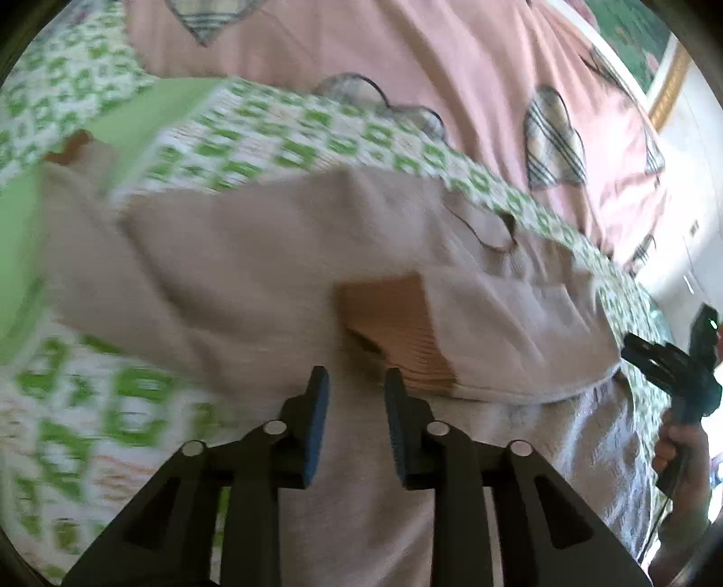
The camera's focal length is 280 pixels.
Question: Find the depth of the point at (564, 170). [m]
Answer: 0.370 meters

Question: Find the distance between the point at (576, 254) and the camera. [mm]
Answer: 390 millimeters

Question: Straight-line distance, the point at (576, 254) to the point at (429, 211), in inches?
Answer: 14.4 inches

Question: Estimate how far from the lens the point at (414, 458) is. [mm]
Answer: 70 millimeters

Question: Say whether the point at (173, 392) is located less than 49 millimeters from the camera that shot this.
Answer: nope

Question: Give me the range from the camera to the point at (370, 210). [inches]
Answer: 8.4 inches

